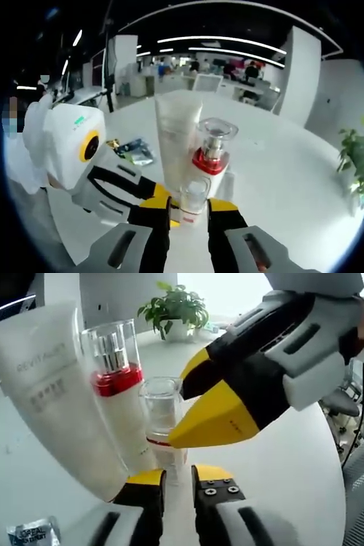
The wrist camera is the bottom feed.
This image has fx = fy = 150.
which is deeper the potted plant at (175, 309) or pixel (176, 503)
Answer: potted plant at (175, 309)
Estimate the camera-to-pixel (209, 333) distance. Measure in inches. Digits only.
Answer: 30.4
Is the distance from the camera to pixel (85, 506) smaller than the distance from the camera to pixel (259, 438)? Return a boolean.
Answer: true
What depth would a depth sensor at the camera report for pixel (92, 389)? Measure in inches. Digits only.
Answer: 3.5
